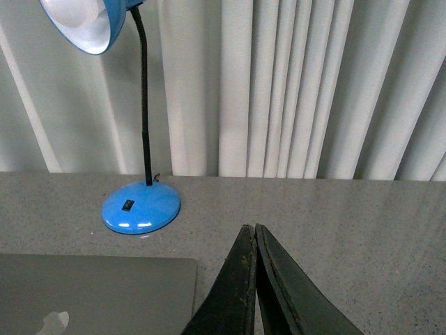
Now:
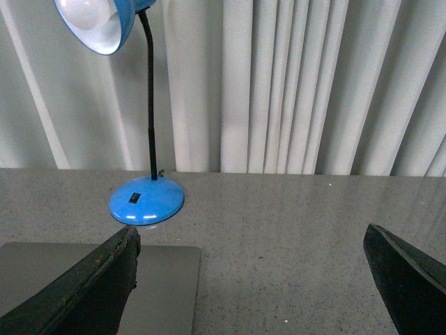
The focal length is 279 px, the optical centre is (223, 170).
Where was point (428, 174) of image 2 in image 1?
[433, 179]
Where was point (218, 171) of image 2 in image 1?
[216, 175]
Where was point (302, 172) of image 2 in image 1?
[304, 176]
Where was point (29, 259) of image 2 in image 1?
[14, 273]
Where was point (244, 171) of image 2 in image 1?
[243, 175]
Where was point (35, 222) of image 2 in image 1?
[22, 231]
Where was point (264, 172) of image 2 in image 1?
[264, 176]
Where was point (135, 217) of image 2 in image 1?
[129, 225]
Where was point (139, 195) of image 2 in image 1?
[132, 201]
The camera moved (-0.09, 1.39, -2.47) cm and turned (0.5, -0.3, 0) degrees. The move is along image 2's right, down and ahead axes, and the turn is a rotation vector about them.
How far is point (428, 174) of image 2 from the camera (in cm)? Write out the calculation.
Same point in image 1: (433, 179)
Lens distortion: small
With the camera's turn undone = (433, 179) rotated by (-0.5, 0.3, 0) degrees = (435, 181)
Shift in x = 435 - 428 = 7 px, too small to triangulate
Estimated depth ≈ 62.8 cm
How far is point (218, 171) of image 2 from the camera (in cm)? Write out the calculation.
Same point in image 1: (216, 175)
Lens distortion: small
With the camera's turn undone = (216, 175) rotated by (-0.5, 0.3, 0) degrees = (217, 177)
Shift in y = 177 - 171 = 6 px, too small to triangulate
Estimated depth ≈ 67.2 cm
